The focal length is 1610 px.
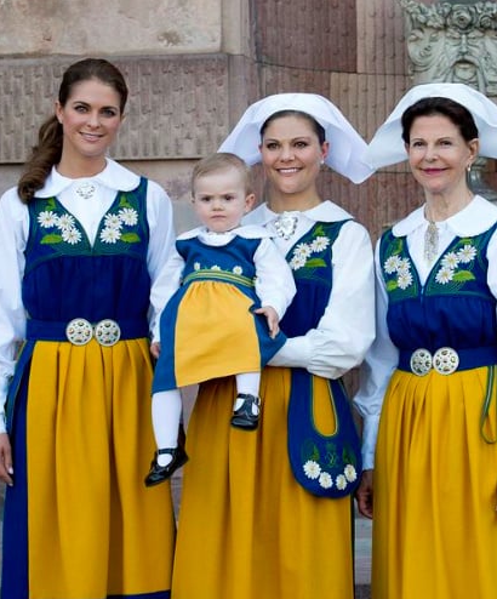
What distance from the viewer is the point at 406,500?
157 inches

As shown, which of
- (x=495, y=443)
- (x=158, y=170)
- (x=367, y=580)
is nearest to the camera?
(x=495, y=443)

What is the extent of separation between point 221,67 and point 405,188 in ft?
3.94

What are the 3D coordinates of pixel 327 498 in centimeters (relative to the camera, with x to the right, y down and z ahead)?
(20, 50, 400)

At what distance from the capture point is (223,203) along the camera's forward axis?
4073 millimetres

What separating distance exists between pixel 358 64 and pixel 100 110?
11.9 feet

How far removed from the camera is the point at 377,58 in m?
7.69

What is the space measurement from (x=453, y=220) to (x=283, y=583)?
1017 millimetres

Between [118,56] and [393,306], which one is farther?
[118,56]

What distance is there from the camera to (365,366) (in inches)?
170

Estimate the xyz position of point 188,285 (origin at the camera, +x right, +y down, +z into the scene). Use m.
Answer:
(-0.15, -0.03, 4.05)

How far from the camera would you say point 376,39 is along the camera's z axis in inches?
303

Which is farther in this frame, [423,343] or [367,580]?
[367,580]

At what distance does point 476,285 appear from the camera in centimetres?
402

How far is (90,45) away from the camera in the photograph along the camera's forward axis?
711 centimetres

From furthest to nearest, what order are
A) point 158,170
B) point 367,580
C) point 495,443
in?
point 158,170, point 367,580, point 495,443

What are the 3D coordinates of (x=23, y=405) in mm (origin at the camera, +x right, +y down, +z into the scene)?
(-582, 274, 4161)

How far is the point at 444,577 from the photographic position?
12.9ft

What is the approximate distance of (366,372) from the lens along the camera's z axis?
14.1 feet

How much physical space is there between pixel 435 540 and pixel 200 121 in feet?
11.3

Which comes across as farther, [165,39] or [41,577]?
[165,39]

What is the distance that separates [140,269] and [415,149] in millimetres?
781

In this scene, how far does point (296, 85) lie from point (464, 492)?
12.7 feet
